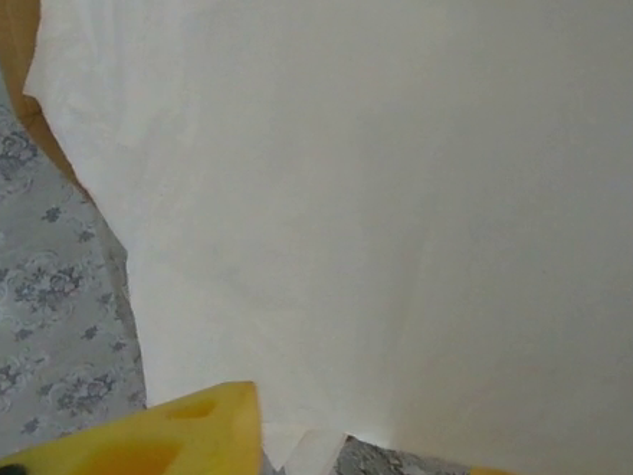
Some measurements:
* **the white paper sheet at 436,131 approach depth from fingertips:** 2 centimetres
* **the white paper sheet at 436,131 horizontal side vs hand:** right
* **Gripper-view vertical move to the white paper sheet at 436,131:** up
